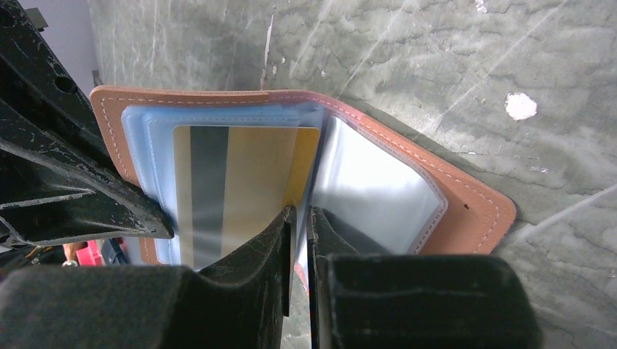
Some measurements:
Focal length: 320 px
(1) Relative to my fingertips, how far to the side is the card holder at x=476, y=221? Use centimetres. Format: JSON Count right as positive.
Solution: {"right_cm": 5.5}
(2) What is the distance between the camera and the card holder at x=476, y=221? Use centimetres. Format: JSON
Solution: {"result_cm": 9.5}
